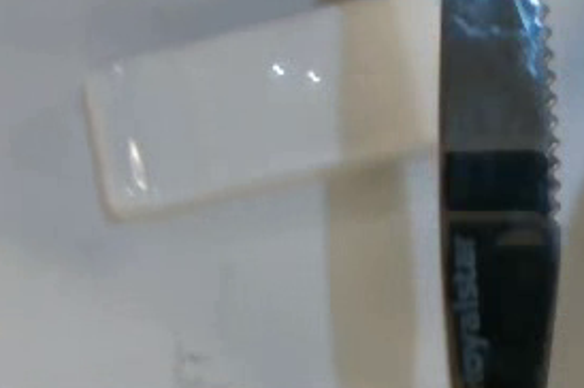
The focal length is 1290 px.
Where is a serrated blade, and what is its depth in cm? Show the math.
Position in the image: (501, 239)
Endpoints: (441, 179), (552, 176)
Apparent size = sqrt((552 - 441)**2 + (179 - 176)**2) = 111 px
Physical size ~ 1.3 cm
Distance = focal length * physical size / apparent size = 1290 * 1.3 / 111 = 15.1 cm
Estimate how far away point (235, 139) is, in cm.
26.3
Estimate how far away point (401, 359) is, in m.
0.272
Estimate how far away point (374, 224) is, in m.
0.272
